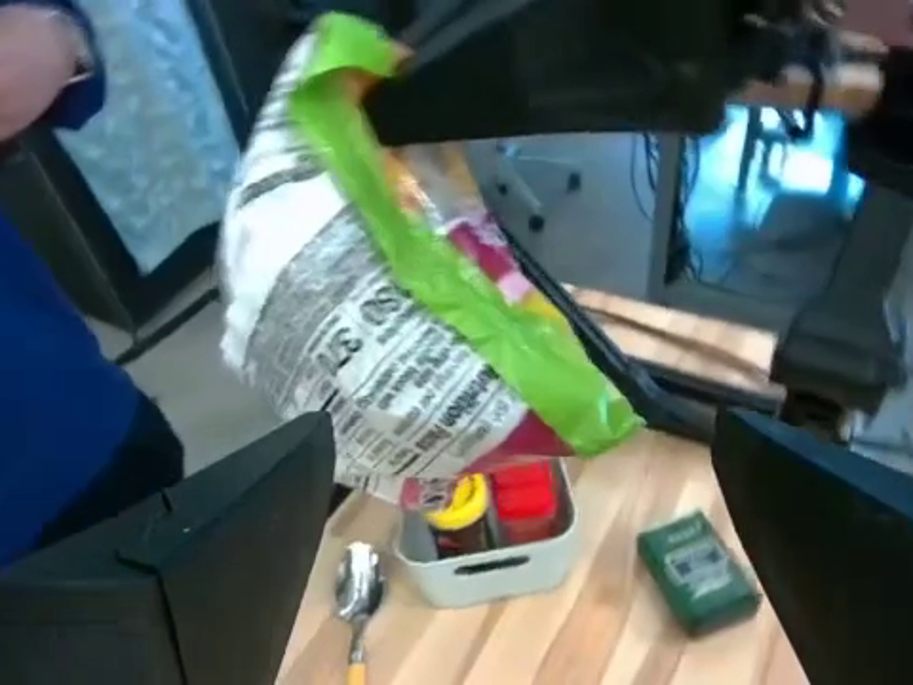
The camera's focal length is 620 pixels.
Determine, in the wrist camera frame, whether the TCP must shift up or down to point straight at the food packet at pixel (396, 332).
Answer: Go up to aim at the food packet.
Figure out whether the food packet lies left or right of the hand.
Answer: Pretty sure it's left.
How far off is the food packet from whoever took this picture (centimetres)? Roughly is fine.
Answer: Maybe 12 cm.
